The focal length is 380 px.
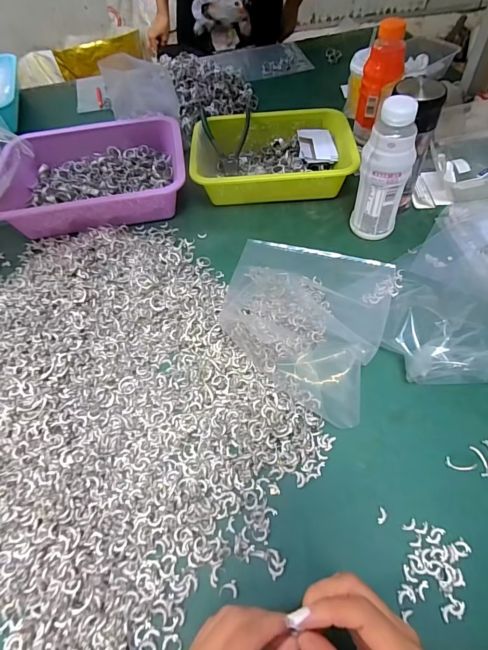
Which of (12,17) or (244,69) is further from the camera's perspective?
(12,17)

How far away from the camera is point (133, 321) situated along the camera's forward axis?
512mm

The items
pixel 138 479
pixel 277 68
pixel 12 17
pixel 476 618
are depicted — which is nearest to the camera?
pixel 476 618

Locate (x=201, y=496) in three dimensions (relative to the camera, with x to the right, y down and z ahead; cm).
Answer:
(-4.2, 17.0, 39.5)

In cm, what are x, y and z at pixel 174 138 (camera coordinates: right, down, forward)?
(-11.9, -31.9, 63.5)

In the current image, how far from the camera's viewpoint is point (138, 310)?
1.671ft

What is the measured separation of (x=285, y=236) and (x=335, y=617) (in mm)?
476

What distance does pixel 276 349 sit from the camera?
47.3 cm

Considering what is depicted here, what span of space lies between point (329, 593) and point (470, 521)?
19.2 centimetres

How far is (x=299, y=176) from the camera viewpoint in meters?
0.634

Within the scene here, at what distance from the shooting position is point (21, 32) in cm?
153.4

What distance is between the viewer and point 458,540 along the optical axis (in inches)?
14.12

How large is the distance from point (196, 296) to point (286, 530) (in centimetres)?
28.7

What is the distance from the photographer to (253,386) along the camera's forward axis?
45.0 cm

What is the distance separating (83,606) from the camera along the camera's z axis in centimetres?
35.0

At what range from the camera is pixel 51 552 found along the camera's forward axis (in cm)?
37.4

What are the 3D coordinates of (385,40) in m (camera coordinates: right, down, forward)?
(0.229, -0.462, 0.588)

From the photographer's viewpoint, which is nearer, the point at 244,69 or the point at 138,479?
the point at 138,479

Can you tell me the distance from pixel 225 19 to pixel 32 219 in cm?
80.7

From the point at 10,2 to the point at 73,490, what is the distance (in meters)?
1.944

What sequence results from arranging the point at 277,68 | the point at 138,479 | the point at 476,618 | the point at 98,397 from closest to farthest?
the point at 476,618 < the point at 138,479 < the point at 98,397 < the point at 277,68

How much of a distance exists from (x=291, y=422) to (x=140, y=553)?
18.9 centimetres

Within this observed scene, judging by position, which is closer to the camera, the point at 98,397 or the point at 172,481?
the point at 172,481
